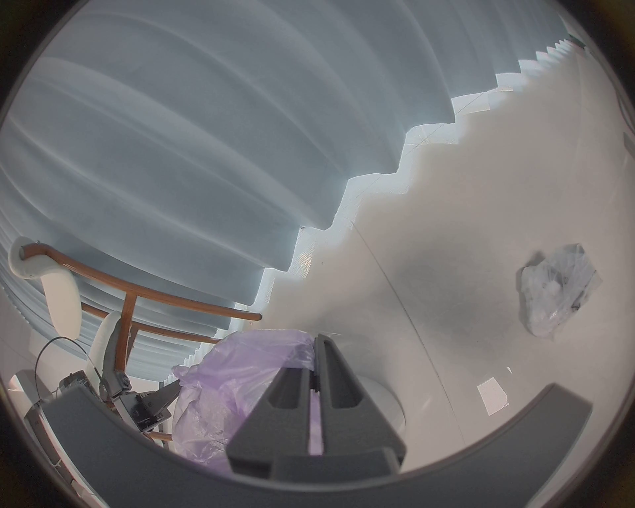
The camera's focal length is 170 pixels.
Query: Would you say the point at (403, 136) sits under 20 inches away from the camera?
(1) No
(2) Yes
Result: (2)
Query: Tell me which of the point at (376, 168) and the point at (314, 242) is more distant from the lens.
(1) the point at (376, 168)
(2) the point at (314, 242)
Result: (2)
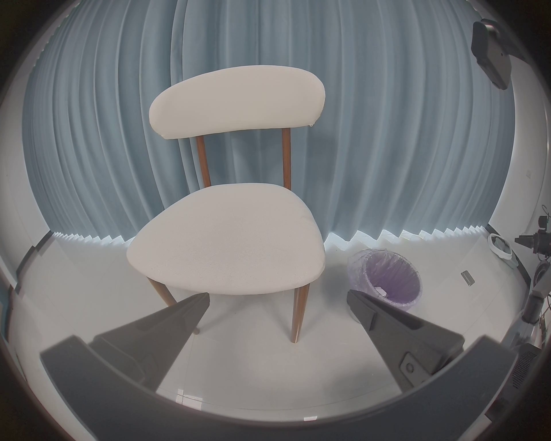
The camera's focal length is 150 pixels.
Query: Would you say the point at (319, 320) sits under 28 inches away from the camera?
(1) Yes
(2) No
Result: (1)
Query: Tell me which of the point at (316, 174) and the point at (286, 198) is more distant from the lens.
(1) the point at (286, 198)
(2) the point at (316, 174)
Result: (2)
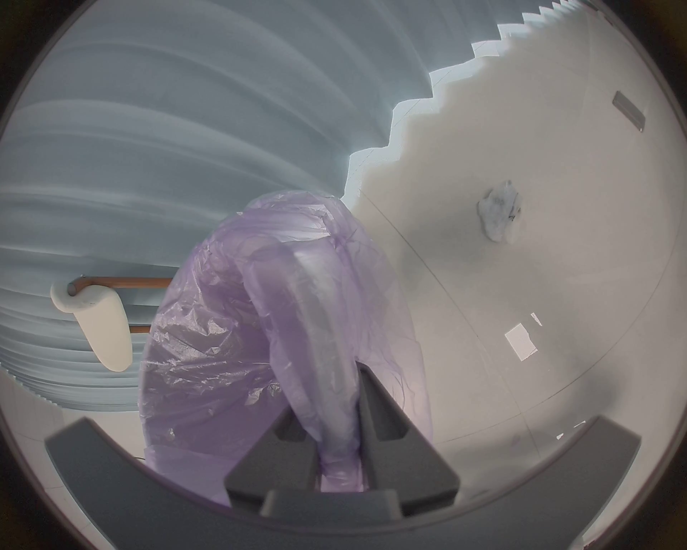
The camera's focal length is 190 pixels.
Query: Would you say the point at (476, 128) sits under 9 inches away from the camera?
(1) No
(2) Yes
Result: (1)
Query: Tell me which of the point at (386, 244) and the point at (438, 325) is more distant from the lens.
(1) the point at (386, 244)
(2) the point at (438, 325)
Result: (1)
